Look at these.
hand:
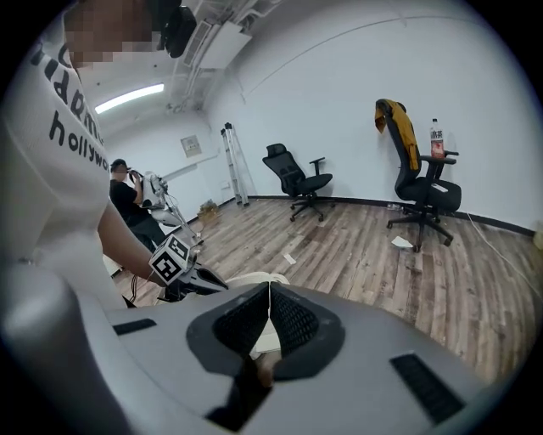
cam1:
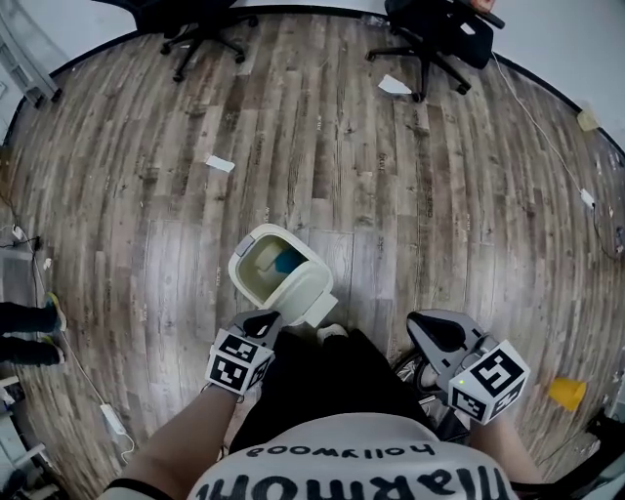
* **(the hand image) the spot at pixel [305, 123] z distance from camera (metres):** 1.5
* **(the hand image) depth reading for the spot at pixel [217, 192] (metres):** 3.7
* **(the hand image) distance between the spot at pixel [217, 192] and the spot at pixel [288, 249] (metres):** 3.2
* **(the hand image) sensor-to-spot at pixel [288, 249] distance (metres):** 1.3
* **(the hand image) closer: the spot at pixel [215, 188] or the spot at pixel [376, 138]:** spot at pixel [376, 138]
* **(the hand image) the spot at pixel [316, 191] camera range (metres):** 2.0
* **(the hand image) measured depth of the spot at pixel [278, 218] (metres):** 1.9
